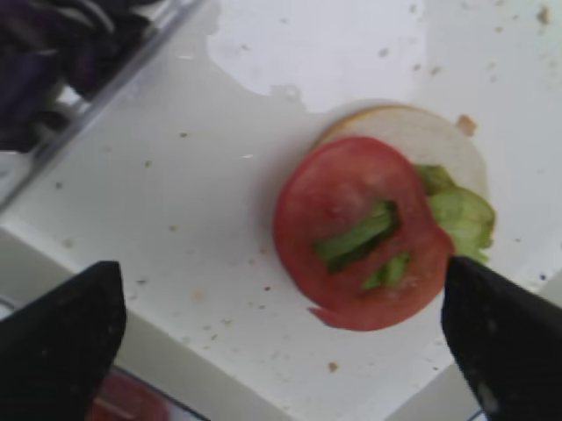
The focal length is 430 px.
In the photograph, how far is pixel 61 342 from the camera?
90 mm

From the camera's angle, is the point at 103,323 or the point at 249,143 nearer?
the point at 103,323

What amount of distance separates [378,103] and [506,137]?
0.217 feet

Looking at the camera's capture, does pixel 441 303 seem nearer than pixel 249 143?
No

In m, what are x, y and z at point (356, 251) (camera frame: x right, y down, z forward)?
(0.029, 0.024, 0.167)

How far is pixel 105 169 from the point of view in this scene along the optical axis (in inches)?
6.46

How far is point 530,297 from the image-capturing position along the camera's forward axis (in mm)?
93

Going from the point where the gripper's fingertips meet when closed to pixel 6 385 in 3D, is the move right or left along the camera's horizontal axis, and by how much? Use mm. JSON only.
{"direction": "left", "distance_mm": 47}

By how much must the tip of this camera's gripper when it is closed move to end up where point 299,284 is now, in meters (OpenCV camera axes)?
(0.006, 0.010, 0.053)

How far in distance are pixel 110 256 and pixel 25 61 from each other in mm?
82

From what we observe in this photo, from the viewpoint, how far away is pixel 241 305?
200 mm

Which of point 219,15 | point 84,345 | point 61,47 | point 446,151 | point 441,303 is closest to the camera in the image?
point 84,345

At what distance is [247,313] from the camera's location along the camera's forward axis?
20.2 centimetres

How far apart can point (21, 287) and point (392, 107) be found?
0.156m

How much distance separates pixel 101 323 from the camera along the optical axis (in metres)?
0.107

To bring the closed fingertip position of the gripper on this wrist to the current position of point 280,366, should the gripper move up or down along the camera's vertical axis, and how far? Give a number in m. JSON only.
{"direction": "down", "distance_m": 0.061}

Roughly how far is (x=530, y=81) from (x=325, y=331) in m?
0.149

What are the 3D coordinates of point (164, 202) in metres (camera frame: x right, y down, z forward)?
(-0.047, 0.005, 0.174)

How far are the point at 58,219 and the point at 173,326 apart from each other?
6.9 centimetres

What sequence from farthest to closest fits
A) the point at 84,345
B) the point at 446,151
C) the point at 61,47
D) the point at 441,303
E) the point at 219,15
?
the point at 441,303 → the point at 446,151 → the point at 219,15 → the point at 61,47 → the point at 84,345

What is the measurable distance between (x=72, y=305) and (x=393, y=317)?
136 millimetres

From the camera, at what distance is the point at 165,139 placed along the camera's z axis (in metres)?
0.164

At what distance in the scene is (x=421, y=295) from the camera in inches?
7.41

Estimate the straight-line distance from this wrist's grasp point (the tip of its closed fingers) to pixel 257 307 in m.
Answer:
0.086

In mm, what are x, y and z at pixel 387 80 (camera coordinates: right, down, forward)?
(43, -45, 175)

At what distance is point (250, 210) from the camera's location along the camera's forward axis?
183 millimetres
